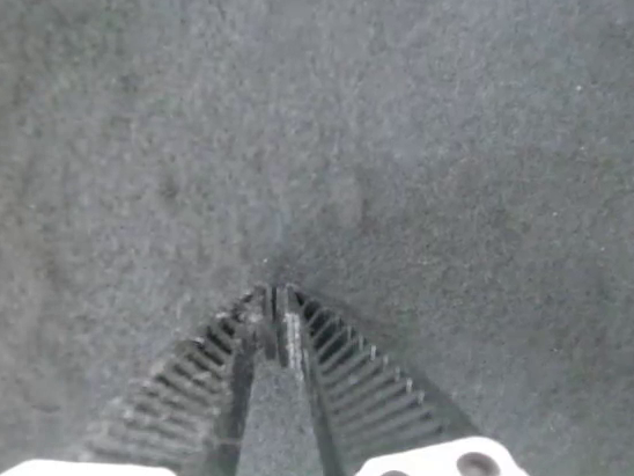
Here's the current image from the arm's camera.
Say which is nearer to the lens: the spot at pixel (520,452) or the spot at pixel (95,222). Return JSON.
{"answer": "spot at pixel (95,222)"}
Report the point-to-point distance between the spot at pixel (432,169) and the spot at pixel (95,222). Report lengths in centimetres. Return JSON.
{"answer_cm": 7.6}
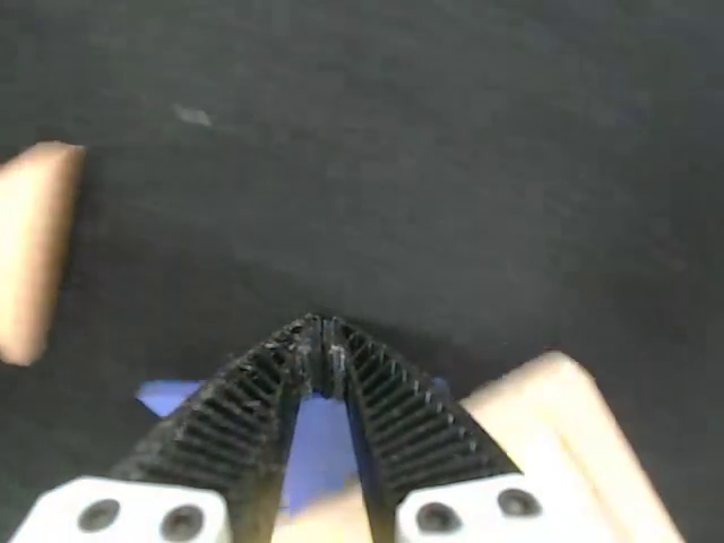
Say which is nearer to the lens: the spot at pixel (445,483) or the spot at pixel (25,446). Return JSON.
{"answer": "spot at pixel (445,483)"}
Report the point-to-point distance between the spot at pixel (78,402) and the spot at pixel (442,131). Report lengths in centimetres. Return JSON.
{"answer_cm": 10.9}
